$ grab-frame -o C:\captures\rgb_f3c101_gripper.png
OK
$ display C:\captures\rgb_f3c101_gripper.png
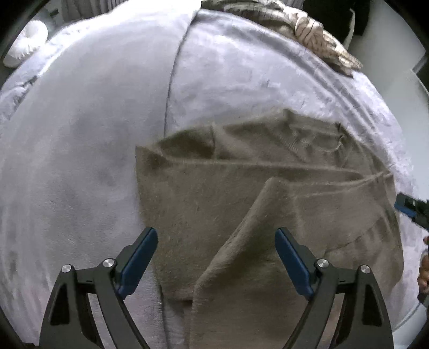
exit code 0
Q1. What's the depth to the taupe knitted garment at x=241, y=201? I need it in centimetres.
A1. 16.7cm.

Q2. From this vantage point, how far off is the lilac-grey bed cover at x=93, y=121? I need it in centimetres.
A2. 15.5cm.

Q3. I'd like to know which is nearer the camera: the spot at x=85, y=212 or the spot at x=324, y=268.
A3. The spot at x=324, y=268.

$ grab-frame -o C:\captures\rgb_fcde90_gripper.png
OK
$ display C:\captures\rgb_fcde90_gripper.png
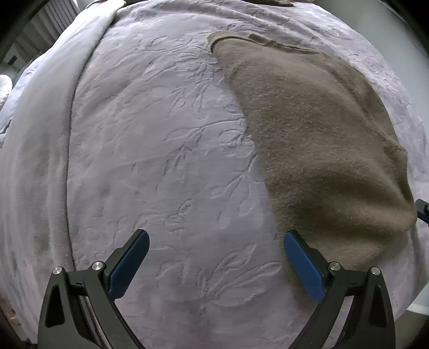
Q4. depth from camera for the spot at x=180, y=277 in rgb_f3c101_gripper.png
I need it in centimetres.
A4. 13.2cm.

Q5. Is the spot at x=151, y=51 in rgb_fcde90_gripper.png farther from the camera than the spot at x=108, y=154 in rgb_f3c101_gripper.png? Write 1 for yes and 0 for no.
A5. 1

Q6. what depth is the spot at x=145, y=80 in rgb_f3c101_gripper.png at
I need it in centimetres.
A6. 19.0cm.

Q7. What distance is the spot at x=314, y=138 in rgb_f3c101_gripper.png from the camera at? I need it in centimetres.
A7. 21.0cm.

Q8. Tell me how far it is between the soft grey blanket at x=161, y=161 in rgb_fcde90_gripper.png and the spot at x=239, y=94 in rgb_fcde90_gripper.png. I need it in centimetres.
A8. 9.9cm.

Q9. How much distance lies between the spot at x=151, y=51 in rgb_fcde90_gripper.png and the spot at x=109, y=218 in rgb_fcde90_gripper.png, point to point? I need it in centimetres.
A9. 23.9cm.

